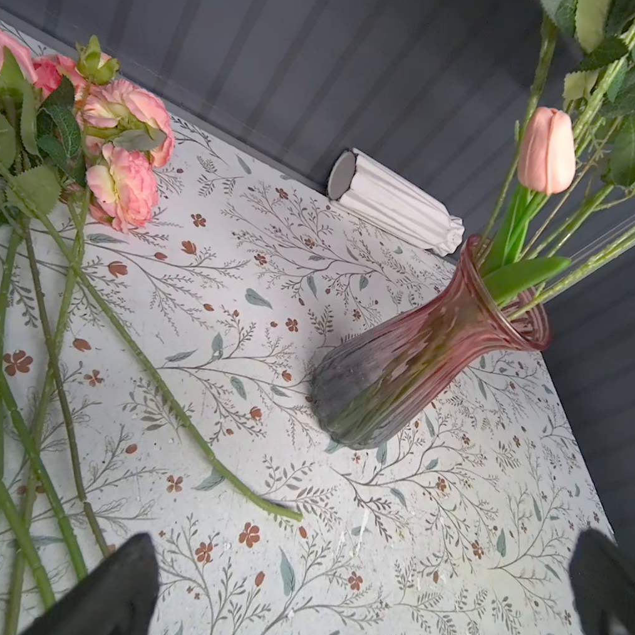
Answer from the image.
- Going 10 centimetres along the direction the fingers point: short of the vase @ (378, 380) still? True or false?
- True.
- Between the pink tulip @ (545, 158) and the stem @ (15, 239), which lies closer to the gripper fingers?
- The pink tulip.
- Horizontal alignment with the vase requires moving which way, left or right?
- Right.
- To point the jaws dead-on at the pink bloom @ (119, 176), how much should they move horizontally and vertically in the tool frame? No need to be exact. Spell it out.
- Left: twenty centimetres, up: three centimetres.
